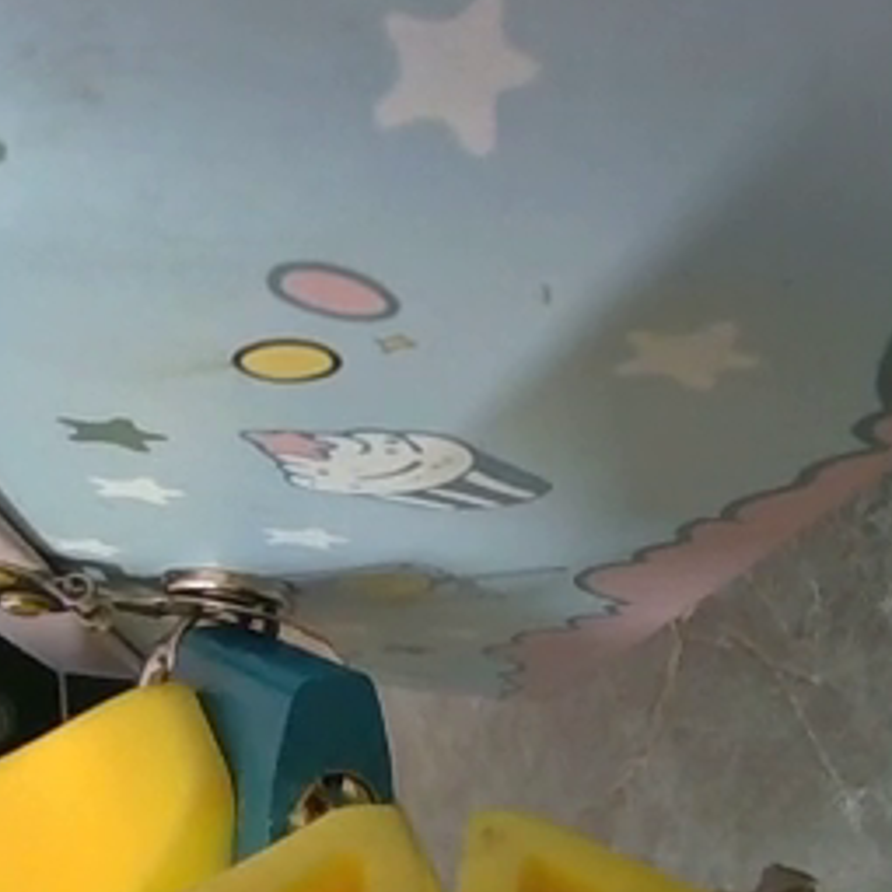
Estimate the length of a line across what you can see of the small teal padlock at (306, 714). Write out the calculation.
True size: about 1.4 cm
Endpoints: (220, 743), (376, 692)
Apparent size = sqrt((376 - 220)^2 + (743 - 692)^2) = 164 px
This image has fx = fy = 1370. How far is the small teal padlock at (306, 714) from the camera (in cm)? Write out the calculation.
Distance from the camera = focal length * true size / apparent size = 1370 * 1.4 / 164 = 11.7 cm
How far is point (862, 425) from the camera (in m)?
0.077
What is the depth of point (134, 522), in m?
0.102
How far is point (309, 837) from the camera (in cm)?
8.5
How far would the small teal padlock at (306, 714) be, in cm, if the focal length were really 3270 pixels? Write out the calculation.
Distance from the camera = focal length * true size / apparent size = 3270 * 1.4 / 164 = 27.9 cm
